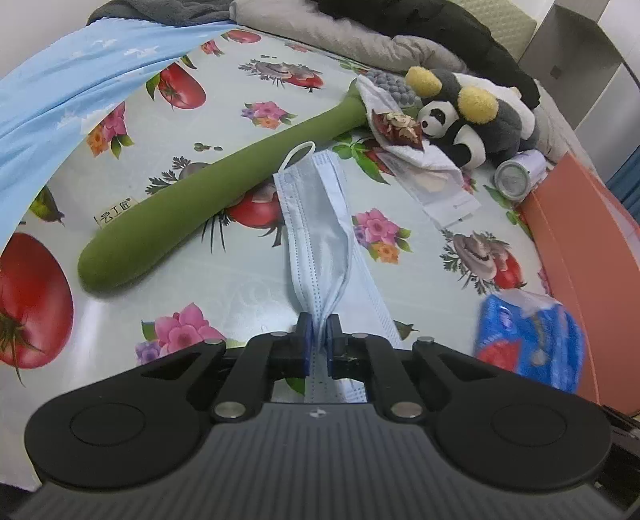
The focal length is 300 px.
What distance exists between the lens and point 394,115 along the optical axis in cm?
30.2

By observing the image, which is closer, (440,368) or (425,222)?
(440,368)

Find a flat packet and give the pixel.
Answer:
[444,188]

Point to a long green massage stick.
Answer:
(192, 208)

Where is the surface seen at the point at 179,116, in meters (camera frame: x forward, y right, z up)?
(0.245, -0.135, 0.130)

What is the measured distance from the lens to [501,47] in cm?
45.7

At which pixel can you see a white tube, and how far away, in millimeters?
(516, 176), 347 millimeters

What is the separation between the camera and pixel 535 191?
351 mm

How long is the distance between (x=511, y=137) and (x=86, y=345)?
1.672 ft

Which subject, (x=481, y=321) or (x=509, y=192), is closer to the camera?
(x=481, y=321)

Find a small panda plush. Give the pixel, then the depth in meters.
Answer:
(448, 124), 0.338 meters

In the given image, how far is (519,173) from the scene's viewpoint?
0.342 meters

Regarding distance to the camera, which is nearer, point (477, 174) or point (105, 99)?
point (105, 99)

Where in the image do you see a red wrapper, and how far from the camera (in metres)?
(396,128), 0.299 metres

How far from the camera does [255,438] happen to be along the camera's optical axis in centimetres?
5.0

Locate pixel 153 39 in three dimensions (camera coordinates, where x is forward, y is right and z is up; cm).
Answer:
(35.9, -28.7, 36.7)

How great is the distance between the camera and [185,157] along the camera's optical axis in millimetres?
226

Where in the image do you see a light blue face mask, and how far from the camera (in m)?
[320,212], 0.191 m

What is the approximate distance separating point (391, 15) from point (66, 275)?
715 millimetres

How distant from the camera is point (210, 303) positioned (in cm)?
16.4

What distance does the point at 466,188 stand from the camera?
0.341 m

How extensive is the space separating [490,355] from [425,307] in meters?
0.065

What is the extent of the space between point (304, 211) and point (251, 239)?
4.0 centimetres
